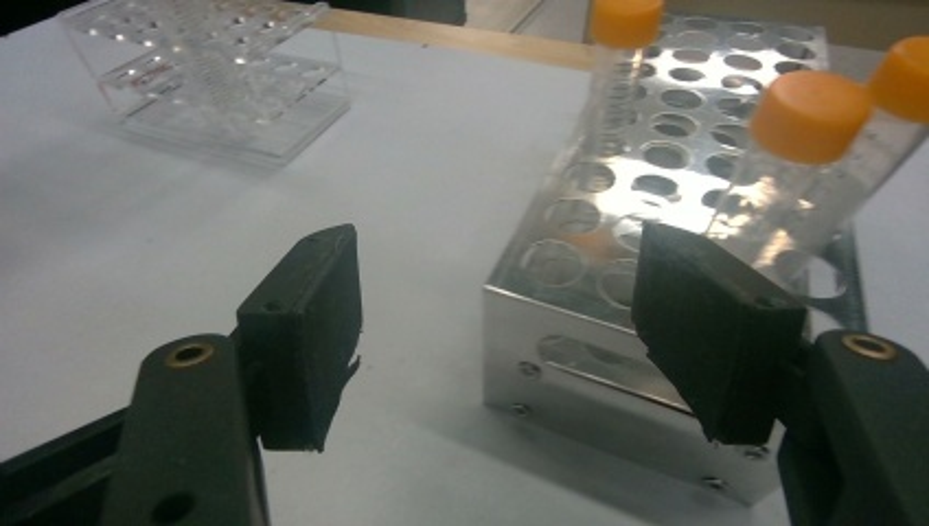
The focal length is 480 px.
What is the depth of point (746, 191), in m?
0.12
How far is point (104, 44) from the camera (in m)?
0.45
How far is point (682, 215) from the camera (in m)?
0.16
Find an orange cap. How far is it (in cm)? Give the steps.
Position in the image: (813, 104)
Opposite edges: (792, 161), (827, 73)
Apparent size = sqrt((827 - 792)^2 + (161 - 73)^2) = 95 px
True size ≈ 2.1 cm
Depth = focal length * true size / apparent size = 480 * 2.1 / 95 = 10.6 cm
